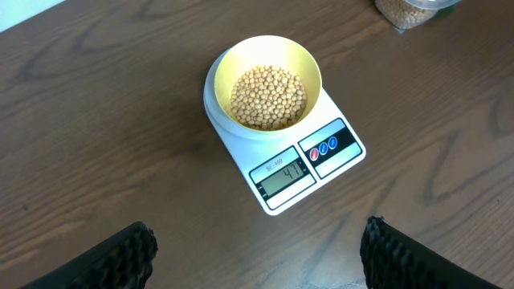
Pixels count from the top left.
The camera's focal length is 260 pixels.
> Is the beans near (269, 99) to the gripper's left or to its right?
right
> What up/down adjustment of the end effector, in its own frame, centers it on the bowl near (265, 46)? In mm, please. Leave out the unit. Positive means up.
40
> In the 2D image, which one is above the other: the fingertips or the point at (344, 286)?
the fingertips
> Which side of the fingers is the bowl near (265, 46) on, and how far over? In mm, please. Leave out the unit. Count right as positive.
8
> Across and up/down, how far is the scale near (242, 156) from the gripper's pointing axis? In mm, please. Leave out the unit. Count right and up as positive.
[-21, -85]
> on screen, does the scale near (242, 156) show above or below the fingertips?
above
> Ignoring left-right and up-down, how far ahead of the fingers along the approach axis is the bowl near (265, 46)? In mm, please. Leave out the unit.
262
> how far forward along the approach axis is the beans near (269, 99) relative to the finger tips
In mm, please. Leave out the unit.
239
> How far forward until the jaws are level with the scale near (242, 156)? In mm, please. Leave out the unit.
216
